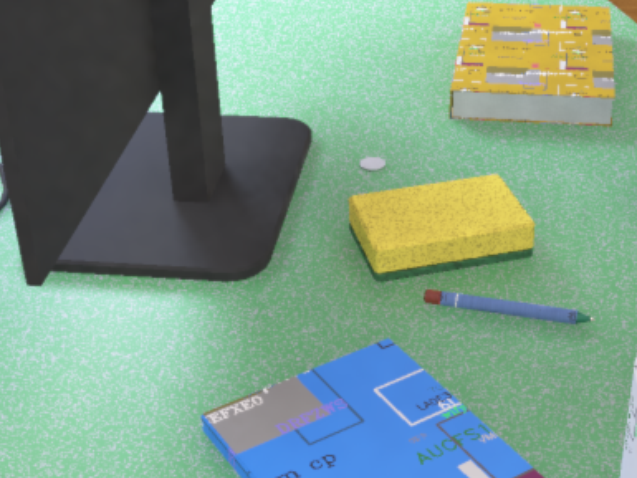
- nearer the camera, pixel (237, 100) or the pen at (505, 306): the pen at (505, 306)
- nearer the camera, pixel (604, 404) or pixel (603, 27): pixel (604, 404)
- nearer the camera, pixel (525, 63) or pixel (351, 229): pixel (351, 229)
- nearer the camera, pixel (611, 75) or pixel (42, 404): pixel (42, 404)
